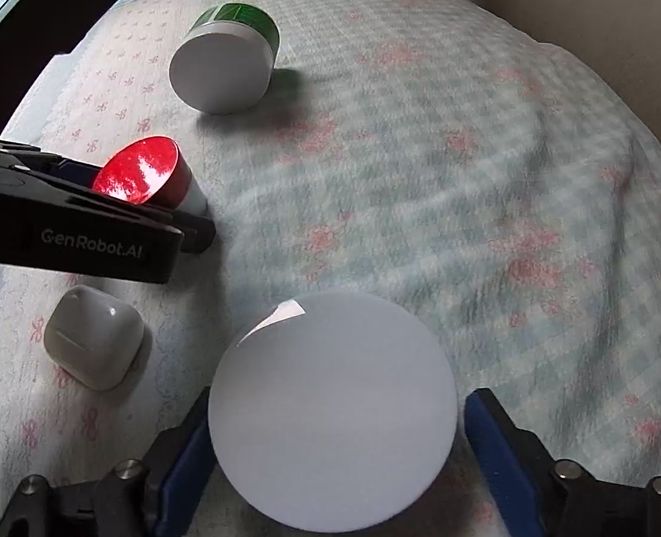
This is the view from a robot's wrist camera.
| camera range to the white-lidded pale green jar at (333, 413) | 0.090 metres. |
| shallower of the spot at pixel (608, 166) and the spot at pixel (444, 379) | The spot at pixel (444, 379). |
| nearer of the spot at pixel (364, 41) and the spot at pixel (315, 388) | The spot at pixel (315, 388). |
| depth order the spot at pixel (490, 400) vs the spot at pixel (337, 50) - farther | The spot at pixel (337, 50). |
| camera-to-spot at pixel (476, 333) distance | 0.136 metres. |
